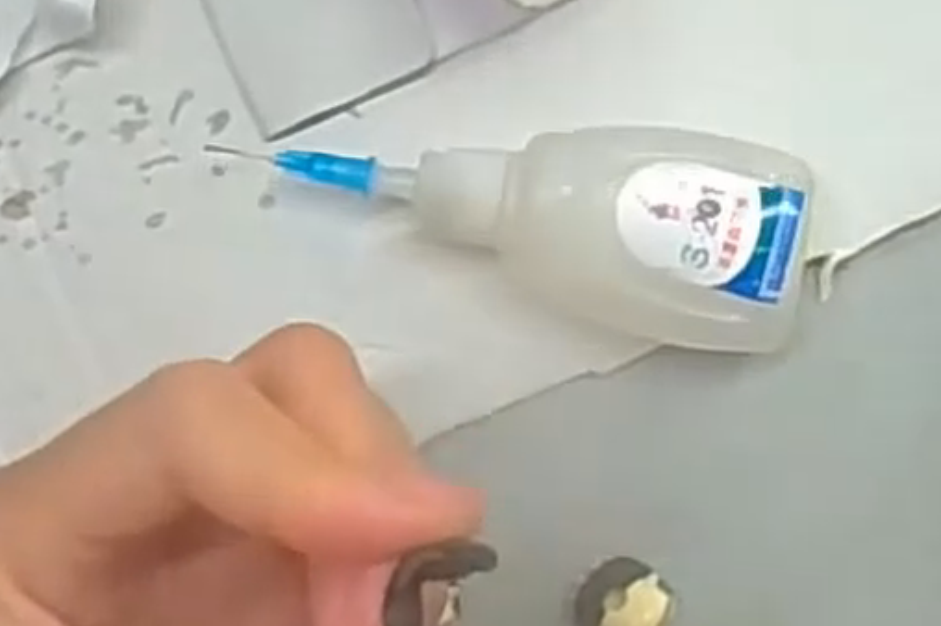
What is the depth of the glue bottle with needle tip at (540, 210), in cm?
24.0
